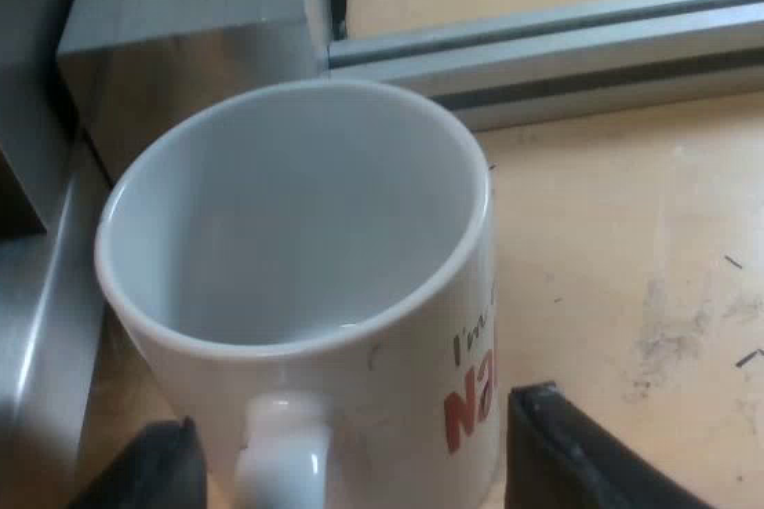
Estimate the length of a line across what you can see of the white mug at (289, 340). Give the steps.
Actual size ~ 7.2 cm
Edges: (167, 395), (493, 251)
Size in pixels = sqrt((493 - 167)**2 + (395 - 251)**2) = 356 px
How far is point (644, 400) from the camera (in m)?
0.24
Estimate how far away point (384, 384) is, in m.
0.16
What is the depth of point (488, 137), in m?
0.32
